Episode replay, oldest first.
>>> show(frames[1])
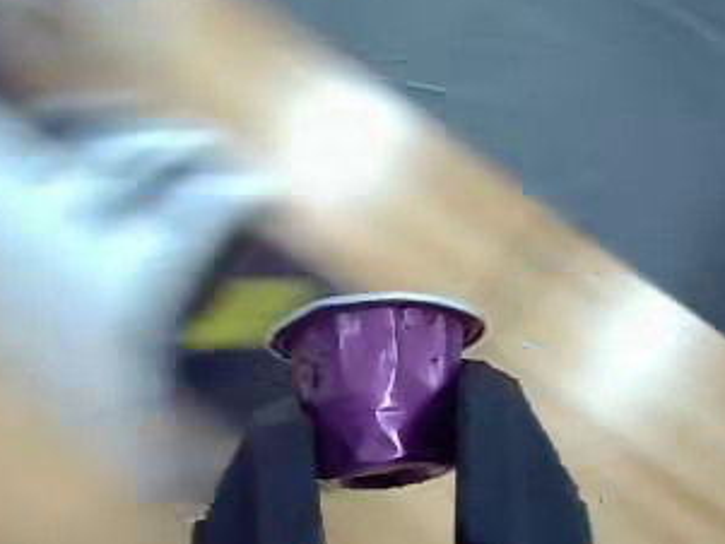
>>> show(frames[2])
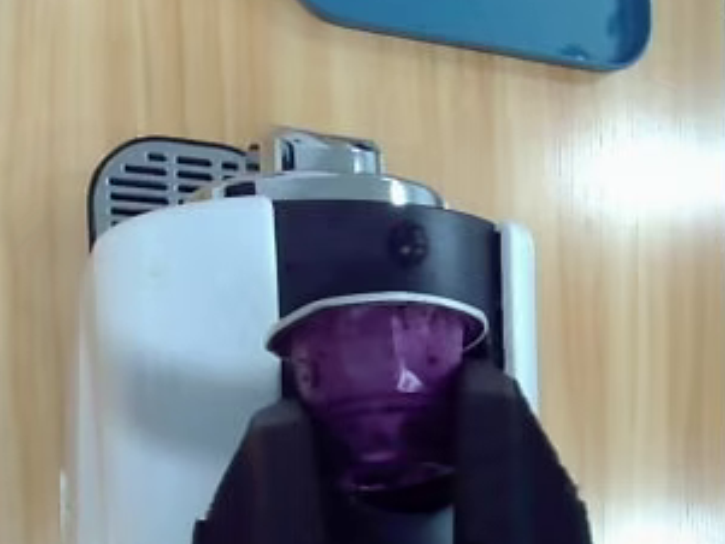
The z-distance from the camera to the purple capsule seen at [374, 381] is 0.4 feet.
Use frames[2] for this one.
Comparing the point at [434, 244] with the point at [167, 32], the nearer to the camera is the point at [434, 244].
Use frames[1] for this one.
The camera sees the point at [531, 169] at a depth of 6.0 feet.
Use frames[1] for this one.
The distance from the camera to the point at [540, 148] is 6.2 feet.
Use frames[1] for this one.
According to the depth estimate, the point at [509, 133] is 6.2 feet from the camera.
